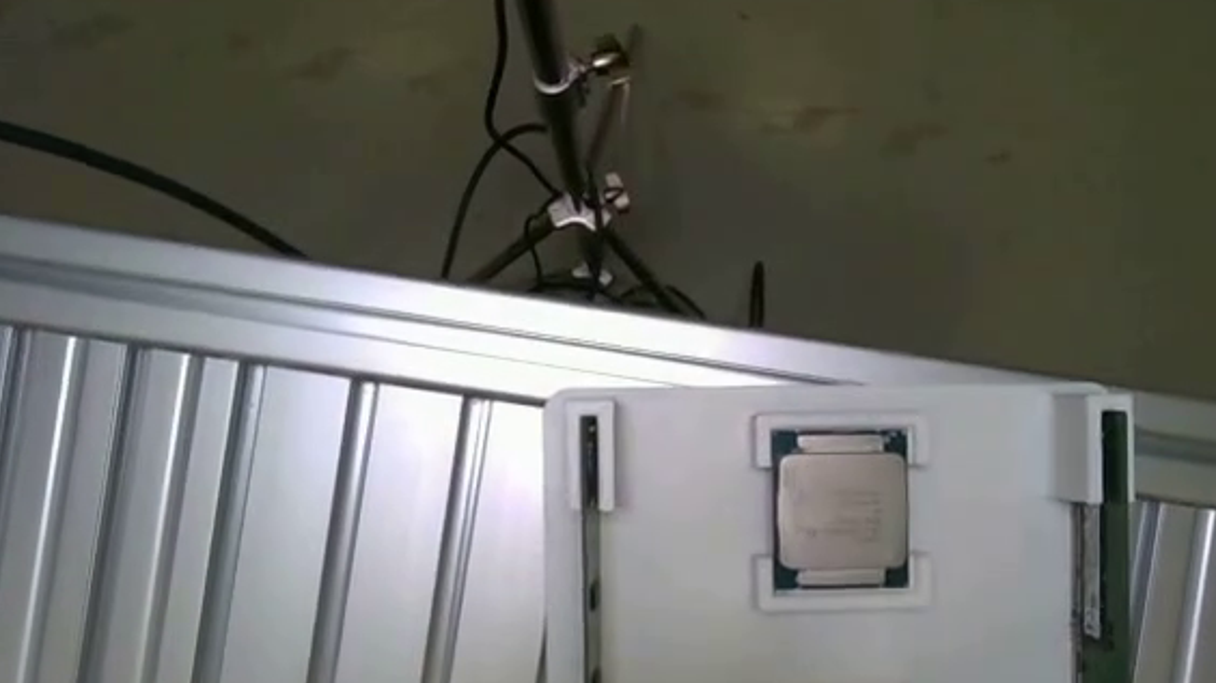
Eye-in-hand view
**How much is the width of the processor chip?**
0.043 m

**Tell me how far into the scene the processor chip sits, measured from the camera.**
0.276 m

